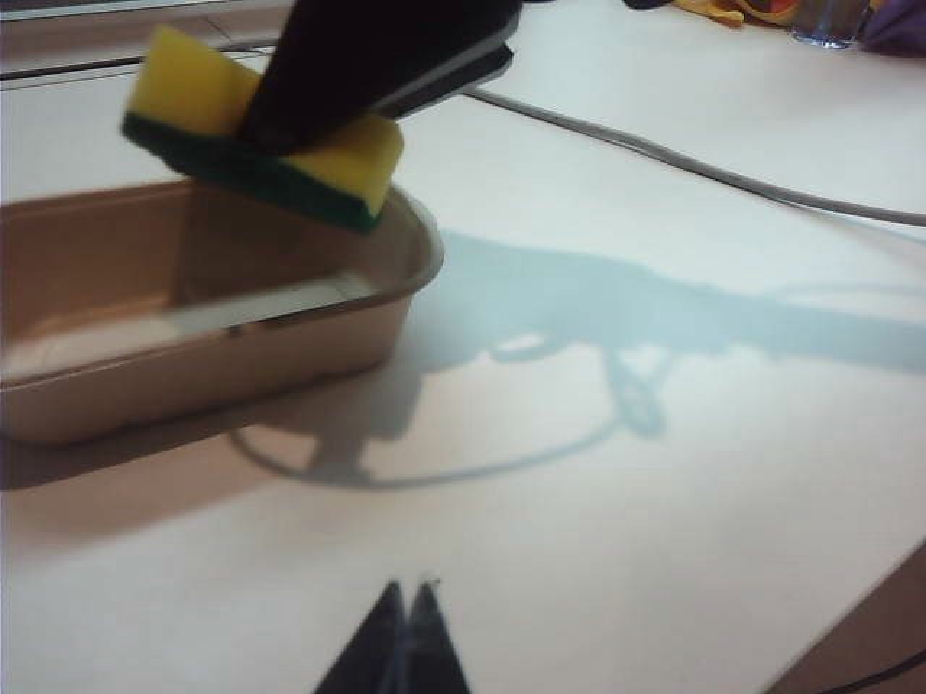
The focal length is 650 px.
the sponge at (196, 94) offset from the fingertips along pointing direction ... 0.115 m.
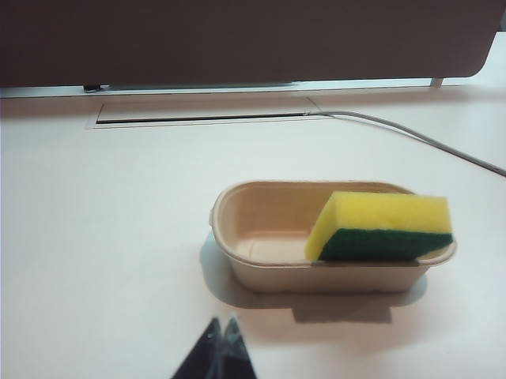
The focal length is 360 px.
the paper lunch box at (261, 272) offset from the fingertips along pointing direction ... 0.123 m.
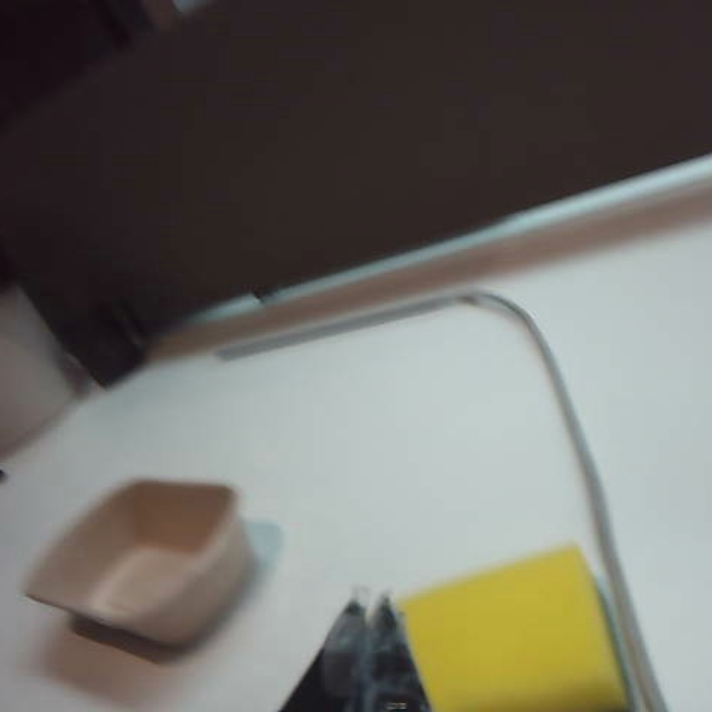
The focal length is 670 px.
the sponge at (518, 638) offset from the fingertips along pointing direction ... 0.120 m.
